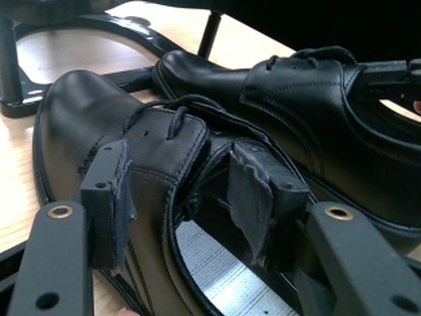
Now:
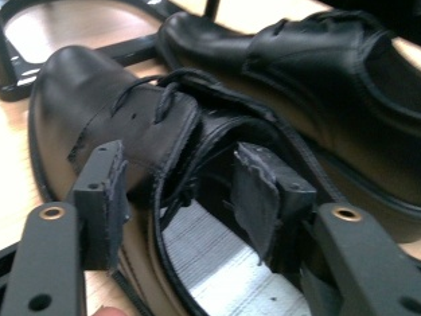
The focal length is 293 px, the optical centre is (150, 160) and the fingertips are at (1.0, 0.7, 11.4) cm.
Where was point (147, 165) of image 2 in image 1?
[161, 174]
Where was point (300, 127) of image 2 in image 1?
[292, 153]
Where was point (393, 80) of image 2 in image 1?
[372, 111]
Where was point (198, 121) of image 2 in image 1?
[207, 139]
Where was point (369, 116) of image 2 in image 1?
[353, 142]
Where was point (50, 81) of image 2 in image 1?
[57, 100]
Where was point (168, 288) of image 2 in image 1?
[182, 288]
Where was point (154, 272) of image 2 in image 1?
[166, 271]
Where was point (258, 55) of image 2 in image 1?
[254, 87]
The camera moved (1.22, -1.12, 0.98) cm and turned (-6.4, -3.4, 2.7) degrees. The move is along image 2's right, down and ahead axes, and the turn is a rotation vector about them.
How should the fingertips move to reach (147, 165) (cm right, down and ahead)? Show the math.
Match in image 1: (161, 174)
Lens distortion: small
Without the rotation = (161, 174) rotated by (6.4, 3.4, -2.7) degrees = (178, 140)
Disparity in x = 178 - 147 = 31 px
Pixels from centre = 178 - 150 = 28 px
Depth = (focal length × move right - pixels from centre × move ahead) / disparity = (293 × 1.22 - 28 × 0.98) / 31 = (357.46 - 27.44) / 31 = 330.02 / 31 = 10.6 cm
Right of the camera = (x - centre x) × depth / focal length = (147 - 150) × 10.6 / 293 = -0.1 cm
Down from the camera = (y - centre y) × depth / focal length = (165 - 160) × 10.6 / 293 = 0.2 cm
Offset = (right, down, depth) - fingertips = (-0.1, 0.2, 10.6) - (1.0, 0.7, 11.4) = (-1.1, -0.5, -0.8) cm
Between the fingers? yes
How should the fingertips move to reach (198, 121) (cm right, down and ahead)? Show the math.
Match in image 1: (207, 139)
Lens distortion: small
Without the rotation = (207, 139) rotated by (6.4, 3.4, -2.7) degrees = (224, 102)
Disparity in x = 224 - 198 = 26 px
Pixels from centre = 224 - 150 = 74 px
Depth = (focal length × move right - pixels from centre × move ahead) / disparity = (293 × 1.22 - 74 × 0.98) / 26 = (357.46 - 72.52) / 26 = 284.94 / 26 = 11.0 cm
Right of the camera = (x - centre x) × depth / focal length = (198 - 150) × 11.0 / 293 = 1.8 cm
Down from the camera = (y - centre y) × depth / focal length = (121 - 160) × 11.0 / 293 = -1.5 cm
Offset = (right, down, depth) - fingertips = (1.8, -1.5, 11.0) - (1.0, 0.7, 11.4) = (0.8, -2.2, -0.4) cm
Between the fingers? no
